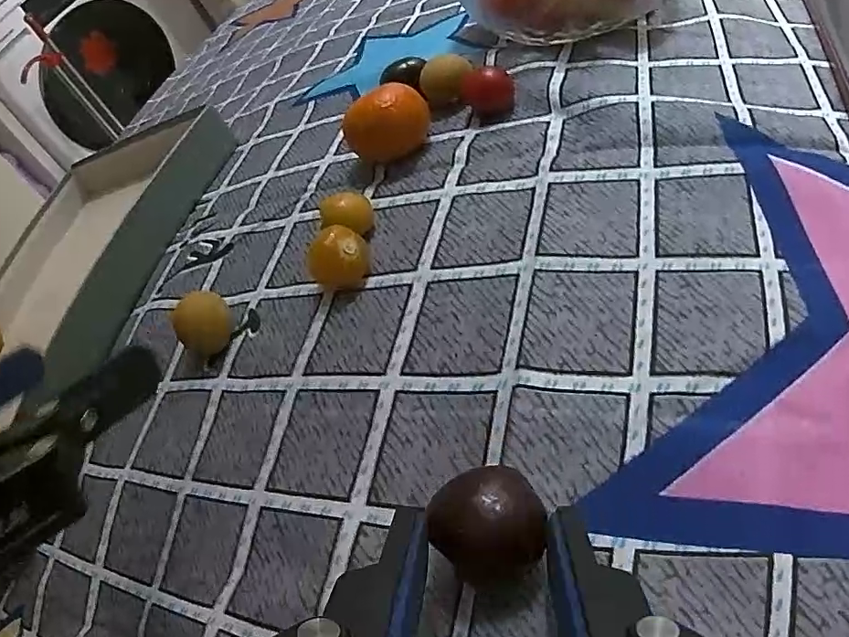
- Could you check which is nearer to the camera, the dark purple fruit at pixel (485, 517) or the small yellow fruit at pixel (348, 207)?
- The dark purple fruit.
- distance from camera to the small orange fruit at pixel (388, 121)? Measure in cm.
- 21.6 cm.
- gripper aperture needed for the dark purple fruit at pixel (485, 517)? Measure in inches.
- 1.0 in.
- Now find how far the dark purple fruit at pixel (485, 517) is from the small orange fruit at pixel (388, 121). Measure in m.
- 0.175 m.
